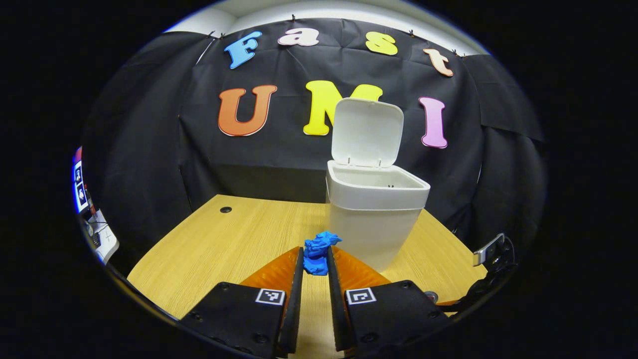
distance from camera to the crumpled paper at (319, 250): 137 mm
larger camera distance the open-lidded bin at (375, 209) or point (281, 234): Point (281, 234)
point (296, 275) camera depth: 93 mm
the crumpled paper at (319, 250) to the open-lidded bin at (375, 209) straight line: 134 mm
